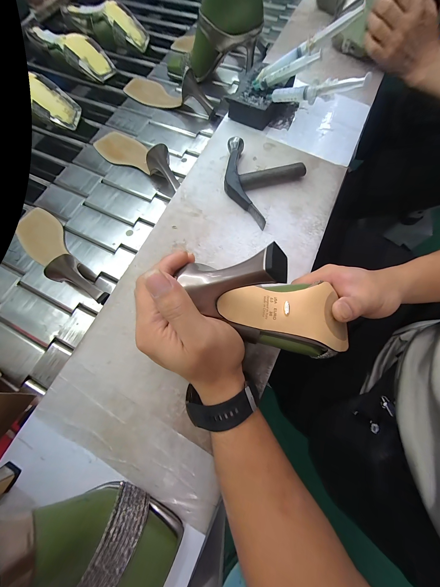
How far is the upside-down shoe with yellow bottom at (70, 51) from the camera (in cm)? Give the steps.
Endpoints: (28, 28), (116, 72)
Real span ≈ 25.6 cm
Span in pixels = √((116 - 28)² + (72 - 28)²) = 98 px
Focal length ≈ 210 px
Distance = focal length × real span / span in pixels = 210 × 25.6 / 98 = 54.9 cm
